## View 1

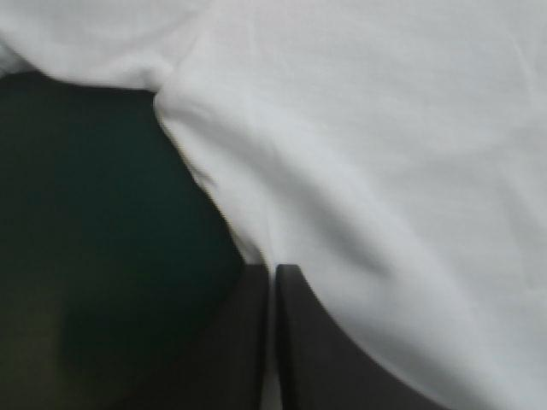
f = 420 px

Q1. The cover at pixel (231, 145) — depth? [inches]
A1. About 4.8 inches.

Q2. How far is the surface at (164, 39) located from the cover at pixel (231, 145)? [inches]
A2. About 1.5 inches.

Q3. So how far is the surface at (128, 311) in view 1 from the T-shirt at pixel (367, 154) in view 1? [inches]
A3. About 3.3 inches.

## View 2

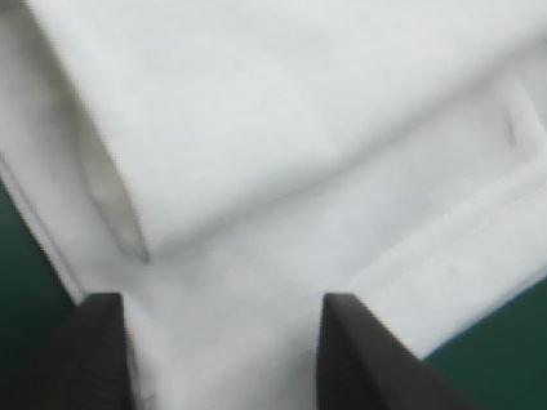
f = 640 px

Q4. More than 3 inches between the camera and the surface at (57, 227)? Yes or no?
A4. Yes.

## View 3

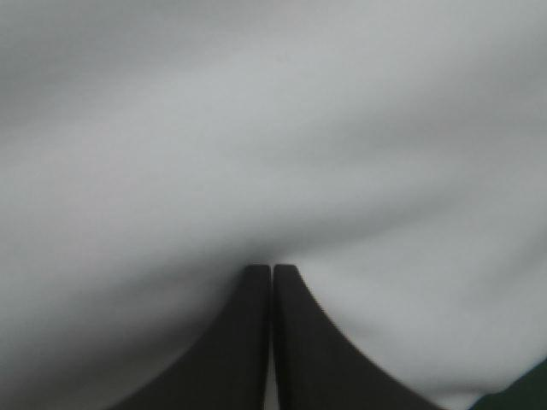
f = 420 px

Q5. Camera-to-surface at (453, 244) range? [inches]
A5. About 5.8 inches.

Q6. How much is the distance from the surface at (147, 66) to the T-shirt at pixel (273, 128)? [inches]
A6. About 1.5 inches.

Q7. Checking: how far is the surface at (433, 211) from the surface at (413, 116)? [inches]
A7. About 1.3 inches.

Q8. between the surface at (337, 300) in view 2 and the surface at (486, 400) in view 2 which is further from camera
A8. The surface at (486, 400) in view 2.

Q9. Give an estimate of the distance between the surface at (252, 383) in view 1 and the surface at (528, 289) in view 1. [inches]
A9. About 4.0 inches.

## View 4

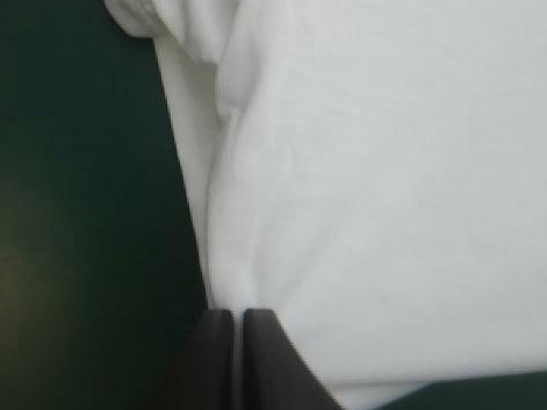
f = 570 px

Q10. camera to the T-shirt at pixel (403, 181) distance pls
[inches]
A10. About 7.2 inches.

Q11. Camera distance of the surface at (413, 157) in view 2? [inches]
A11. About 5.8 inches.

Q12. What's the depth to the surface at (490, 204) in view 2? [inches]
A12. About 6.1 inches.

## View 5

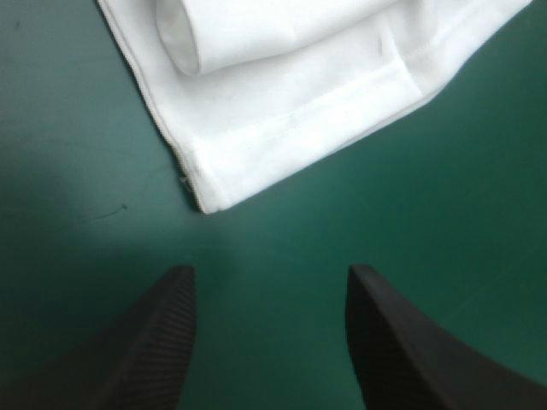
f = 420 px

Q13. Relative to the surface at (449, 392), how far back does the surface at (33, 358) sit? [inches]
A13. About 2.6 inches.

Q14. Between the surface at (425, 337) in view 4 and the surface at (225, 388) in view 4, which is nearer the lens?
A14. The surface at (225, 388) in view 4.

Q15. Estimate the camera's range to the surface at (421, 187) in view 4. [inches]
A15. About 7.2 inches.

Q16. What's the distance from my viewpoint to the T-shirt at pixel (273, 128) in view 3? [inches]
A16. About 4.8 inches.

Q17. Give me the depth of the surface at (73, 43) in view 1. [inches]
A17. About 4.9 inches.

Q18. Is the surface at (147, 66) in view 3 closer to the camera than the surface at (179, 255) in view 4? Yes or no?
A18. Yes.

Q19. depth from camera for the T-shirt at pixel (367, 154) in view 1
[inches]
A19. About 5.1 inches.

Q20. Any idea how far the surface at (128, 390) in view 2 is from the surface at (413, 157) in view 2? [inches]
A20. About 3.1 inches.

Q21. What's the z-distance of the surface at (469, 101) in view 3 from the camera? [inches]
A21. About 5.9 inches.

